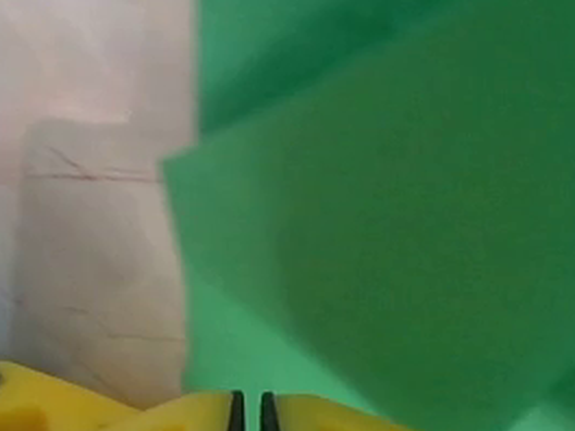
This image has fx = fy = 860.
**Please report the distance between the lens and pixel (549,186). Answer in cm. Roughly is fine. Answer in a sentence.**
Seen from the camera, pixel (549,186) lies at a depth of 8 cm.

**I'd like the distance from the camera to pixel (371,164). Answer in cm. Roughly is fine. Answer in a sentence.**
In this image, the depth of pixel (371,164) is roughly 9 cm.

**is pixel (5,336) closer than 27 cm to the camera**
yes

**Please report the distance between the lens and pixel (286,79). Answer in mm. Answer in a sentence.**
The depth of pixel (286,79) is 96 mm.

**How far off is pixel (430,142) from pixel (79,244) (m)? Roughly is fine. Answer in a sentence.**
The straight-line distance between pixel (79,244) and pixel (430,142) is 0.07 m.

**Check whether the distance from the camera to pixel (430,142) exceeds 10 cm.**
no

